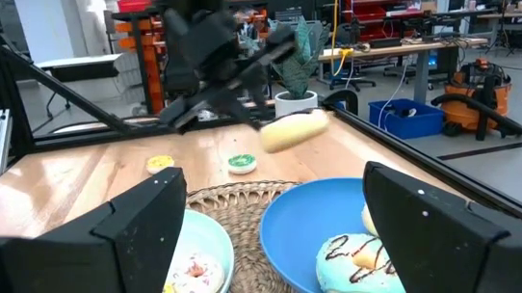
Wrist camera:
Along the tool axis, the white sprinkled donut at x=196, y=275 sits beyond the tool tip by 120mm.
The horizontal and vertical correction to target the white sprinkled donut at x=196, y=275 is 56mm to the left and 175mm down.
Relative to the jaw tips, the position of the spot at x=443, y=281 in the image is lower.
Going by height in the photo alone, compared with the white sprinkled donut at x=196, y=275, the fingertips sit higher.
